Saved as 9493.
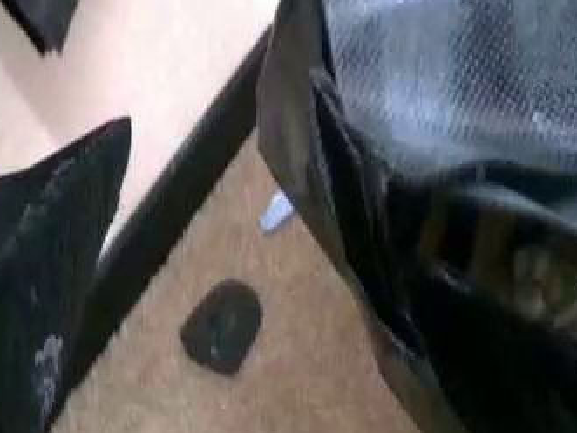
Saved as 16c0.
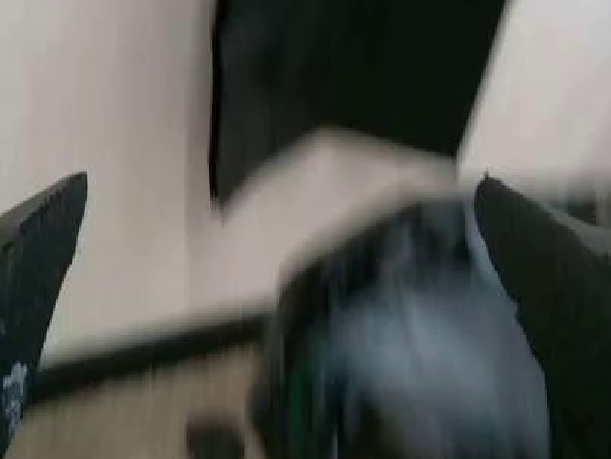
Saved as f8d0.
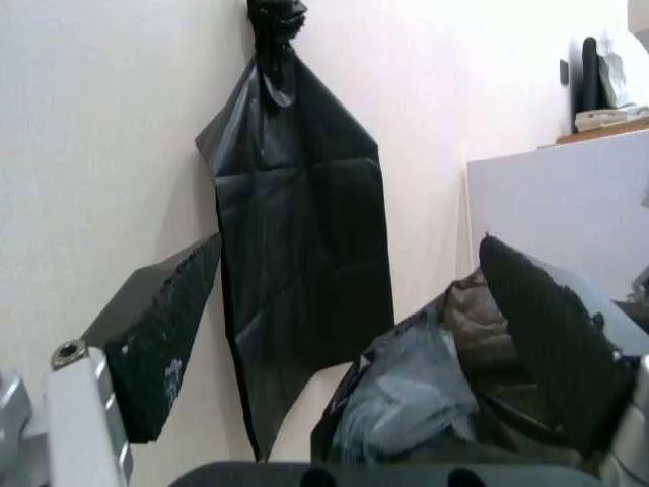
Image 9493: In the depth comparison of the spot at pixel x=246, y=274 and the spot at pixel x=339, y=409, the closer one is the spot at pixel x=339, y=409.
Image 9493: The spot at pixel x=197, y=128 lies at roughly 19.6 in from the camera.
